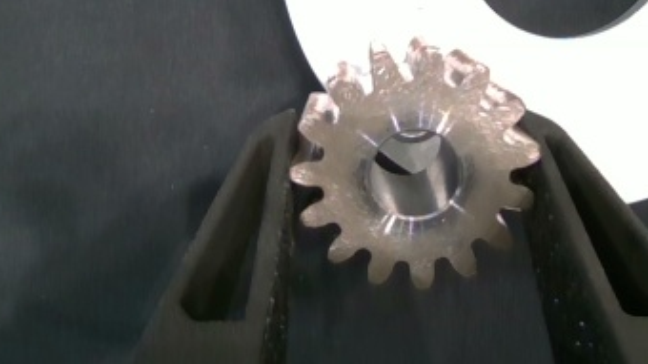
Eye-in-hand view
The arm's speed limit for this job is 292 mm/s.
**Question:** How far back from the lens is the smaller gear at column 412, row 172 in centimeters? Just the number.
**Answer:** 10.5

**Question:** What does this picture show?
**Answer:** It shows a silvery metal gear with a round central hole between your dark gripper fingers, above a dark surface.

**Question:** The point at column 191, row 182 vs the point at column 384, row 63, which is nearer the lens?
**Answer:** point at column 384, row 63

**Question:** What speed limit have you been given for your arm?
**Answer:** My arm's speed limit is 292 mm/s.

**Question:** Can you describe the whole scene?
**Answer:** A shiny metal gear with rounded teeth and a hole through its middle sits between your two dark gripper fingers. Behind it is a dark, plain surface, with a flat white piece with a curved edge and a round opening at the upper right.

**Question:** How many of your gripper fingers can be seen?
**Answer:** Two of your gripper fingers can be seen.

